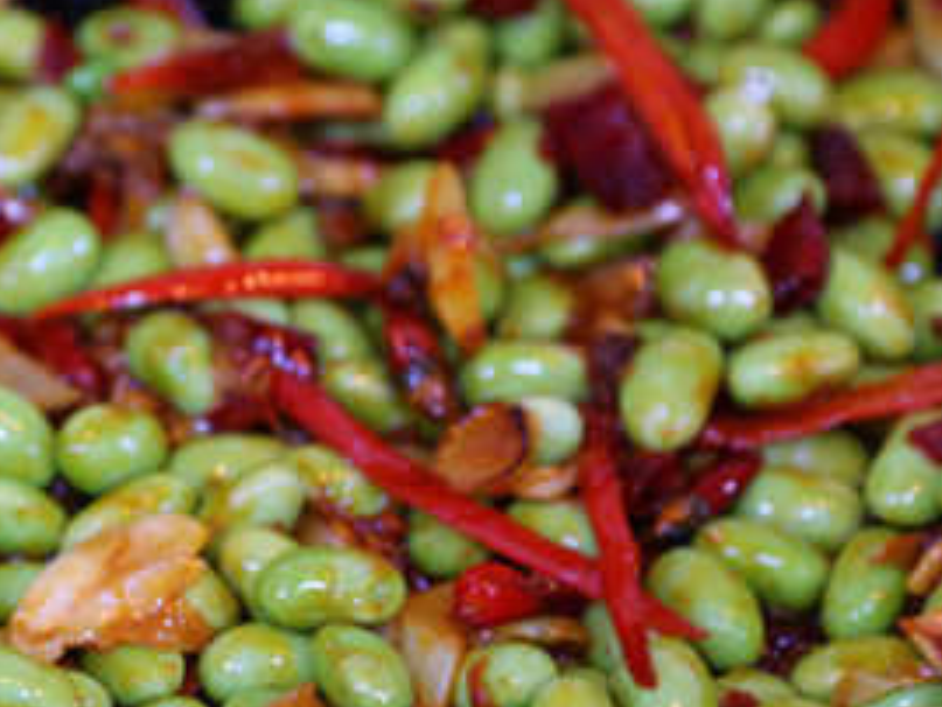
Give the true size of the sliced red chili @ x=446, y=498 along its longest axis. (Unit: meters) Maybe 0.044 meters.
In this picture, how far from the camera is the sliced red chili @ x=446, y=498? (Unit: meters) Roughly 0.291 meters.
